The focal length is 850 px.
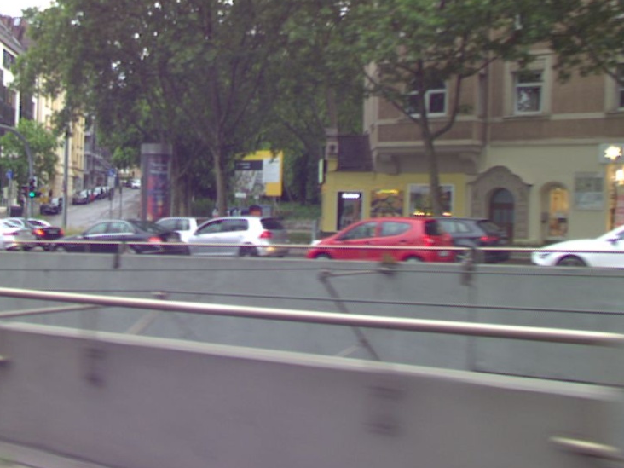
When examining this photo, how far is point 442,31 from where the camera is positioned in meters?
28.2

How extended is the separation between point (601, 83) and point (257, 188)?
3848 centimetres

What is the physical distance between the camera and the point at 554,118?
3498 cm

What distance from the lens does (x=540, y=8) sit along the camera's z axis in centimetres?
2476

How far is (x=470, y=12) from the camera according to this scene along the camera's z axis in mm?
24795

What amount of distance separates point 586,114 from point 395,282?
23338 mm

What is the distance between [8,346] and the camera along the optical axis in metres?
17.1

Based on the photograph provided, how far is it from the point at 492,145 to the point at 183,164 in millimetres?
23793

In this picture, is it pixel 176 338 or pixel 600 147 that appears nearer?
pixel 176 338

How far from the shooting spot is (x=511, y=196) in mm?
36468

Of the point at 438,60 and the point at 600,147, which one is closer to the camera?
the point at 438,60

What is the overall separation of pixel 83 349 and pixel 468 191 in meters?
23.4

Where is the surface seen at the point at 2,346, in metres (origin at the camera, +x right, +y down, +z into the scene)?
(-6.43, 2.34, 17.09)

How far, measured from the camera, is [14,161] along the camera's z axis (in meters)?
74.0

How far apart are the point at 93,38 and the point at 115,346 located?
834 inches

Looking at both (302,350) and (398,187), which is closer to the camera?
(302,350)

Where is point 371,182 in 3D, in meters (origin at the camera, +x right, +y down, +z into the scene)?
(2.46, -2.24, 38.82)

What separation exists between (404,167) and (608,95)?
8.10 meters

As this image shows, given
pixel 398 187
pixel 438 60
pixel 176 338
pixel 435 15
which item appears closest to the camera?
pixel 176 338

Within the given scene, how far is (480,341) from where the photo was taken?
12.8 m

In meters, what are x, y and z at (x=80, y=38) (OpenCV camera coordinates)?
(-8.71, -7.20, 31.10)

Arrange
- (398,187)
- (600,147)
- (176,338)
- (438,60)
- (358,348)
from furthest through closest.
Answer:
(398,187) > (600,147) > (438,60) > (176,338) > (358,348)

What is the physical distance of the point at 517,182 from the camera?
3567 centimetres
